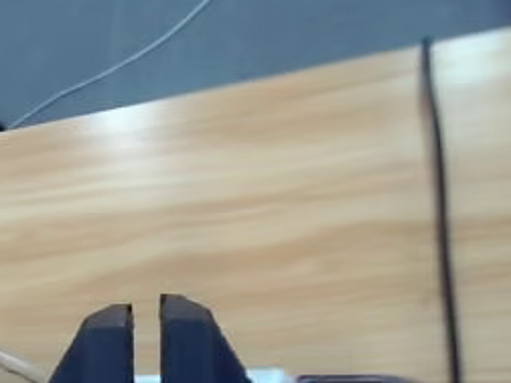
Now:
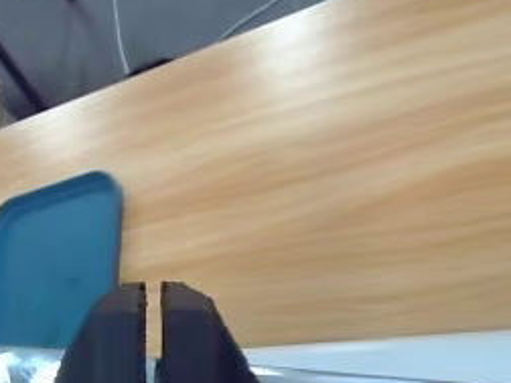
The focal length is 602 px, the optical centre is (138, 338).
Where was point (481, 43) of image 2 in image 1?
[181, 166]
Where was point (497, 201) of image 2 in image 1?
[181, 284]
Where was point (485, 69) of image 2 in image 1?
[182, 186]
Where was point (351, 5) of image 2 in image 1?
[99, 119]
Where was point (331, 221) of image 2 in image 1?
[71, 288]
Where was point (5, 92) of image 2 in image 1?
out of view
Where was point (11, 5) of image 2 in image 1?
out of view
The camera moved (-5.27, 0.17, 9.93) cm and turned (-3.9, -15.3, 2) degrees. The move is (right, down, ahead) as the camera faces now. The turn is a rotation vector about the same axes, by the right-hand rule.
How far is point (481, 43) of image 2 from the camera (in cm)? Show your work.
Match in image 1: (181, 166)
Lens distortion: small
With the camera's turn undone = (181, 166) rotated by (3.9, 15.3, -2) degrees = (345, 105)
Parallax in x = 345 - 481 = -136 px
Pixels from centre = 345 - 138 = 207 px
Depth = (focal length * move right - pixels from centre * move ahead) / parallax = (602 * (-5.27) - 207 * 9.93) / (-136) = (-3172.54 - 2055.51) / (-136) = -5228.05 / (-136) = 38.4 cm
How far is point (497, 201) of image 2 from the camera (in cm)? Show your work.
Match in image 1: (181, 284)
Lens distortion: small
With the camera's turn undone = (181, 284) rotated by (3.9, 15.3, -2) degrees = (348, 233)
Parallax in x = 348 - 497 = -149 px
Pixels from centre = 348 - 138 = 210 px
Depth = (focal length * move right - pixels from centre * move ahead) / parallax = (602 * (-5.27) - 210 * 9.93) / (-149) = (-3172.54 - 2085.3) / (-149) = -5257.84 / (-149) = 35.3 cm
